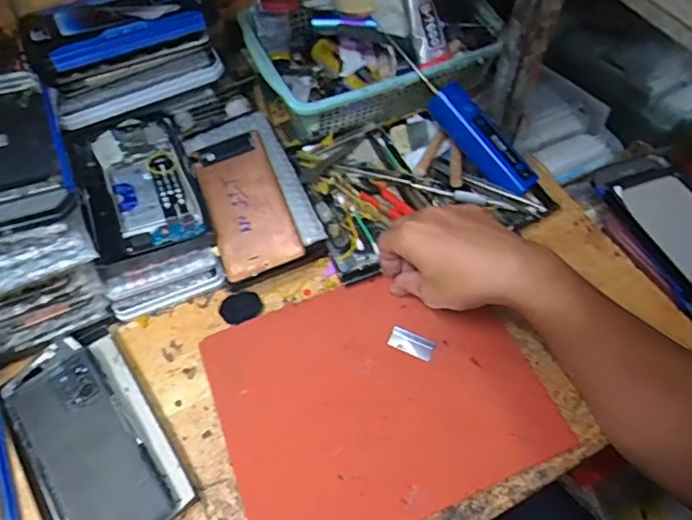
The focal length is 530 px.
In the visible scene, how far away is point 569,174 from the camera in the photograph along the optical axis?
2.209 ft

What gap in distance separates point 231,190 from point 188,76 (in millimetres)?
139

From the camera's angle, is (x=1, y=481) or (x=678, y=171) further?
(x=678, y=171)

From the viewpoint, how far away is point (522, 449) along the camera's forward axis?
40.7cm

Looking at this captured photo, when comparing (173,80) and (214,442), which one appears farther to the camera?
(173,80)

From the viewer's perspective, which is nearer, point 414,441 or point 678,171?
point 414,441

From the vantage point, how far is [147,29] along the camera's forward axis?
47.8 cm

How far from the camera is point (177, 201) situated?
0.486 m

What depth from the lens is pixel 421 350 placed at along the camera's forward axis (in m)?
0.450

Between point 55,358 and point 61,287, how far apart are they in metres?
0.067

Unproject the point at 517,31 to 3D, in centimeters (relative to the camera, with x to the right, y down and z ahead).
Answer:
(15.0, -20.0, 46.0)

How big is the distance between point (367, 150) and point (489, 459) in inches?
13.06

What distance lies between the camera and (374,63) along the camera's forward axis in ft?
1.941

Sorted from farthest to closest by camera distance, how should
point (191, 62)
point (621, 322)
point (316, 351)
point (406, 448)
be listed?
point (191, 62)
point (316, 351)
point (406, 448)
point (621, 322)

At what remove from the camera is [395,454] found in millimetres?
406

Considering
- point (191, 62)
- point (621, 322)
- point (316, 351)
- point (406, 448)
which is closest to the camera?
point (621, 322)

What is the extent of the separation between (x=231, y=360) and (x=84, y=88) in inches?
11.75

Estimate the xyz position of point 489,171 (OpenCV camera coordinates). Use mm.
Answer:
(143, -89, 524)

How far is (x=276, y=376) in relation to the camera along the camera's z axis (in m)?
0.443

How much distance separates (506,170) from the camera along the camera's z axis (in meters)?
0.512

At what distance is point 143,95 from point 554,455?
1.649 ft

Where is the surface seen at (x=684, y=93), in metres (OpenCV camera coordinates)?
(0.407, -0.201, 0.633)

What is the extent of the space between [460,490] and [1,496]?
34.0 cm
